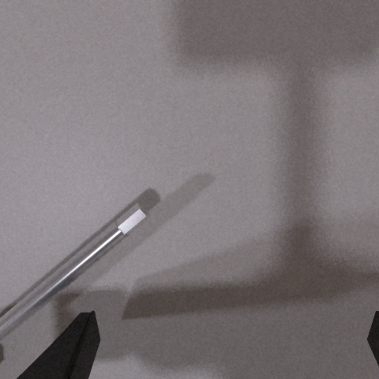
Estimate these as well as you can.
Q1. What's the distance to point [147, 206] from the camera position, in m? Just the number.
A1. 0.137

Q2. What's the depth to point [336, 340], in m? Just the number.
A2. 0.154

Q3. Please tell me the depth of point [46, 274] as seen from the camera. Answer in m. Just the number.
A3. 0.140

